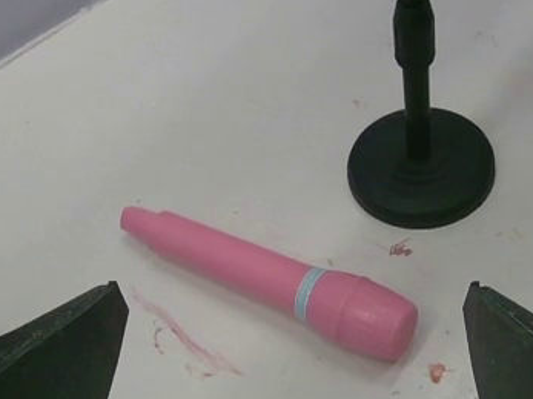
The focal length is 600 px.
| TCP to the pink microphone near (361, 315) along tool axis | 11 cm |
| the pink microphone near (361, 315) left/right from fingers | 3 cm to the right |
